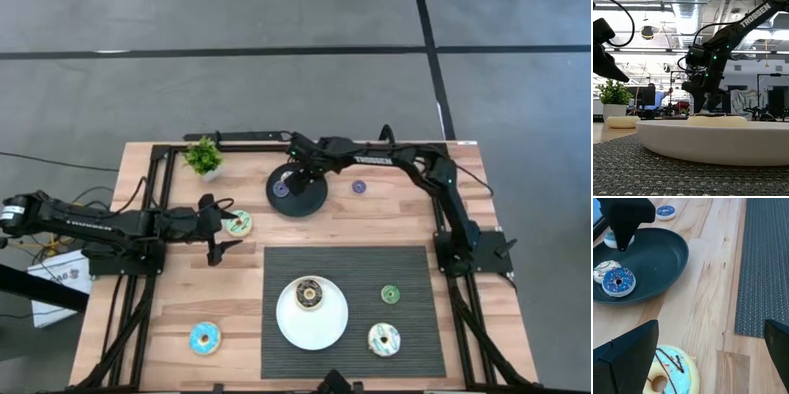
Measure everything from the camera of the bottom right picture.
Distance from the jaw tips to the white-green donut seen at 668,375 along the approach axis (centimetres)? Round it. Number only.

4

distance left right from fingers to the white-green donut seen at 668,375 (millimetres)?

38 to the left

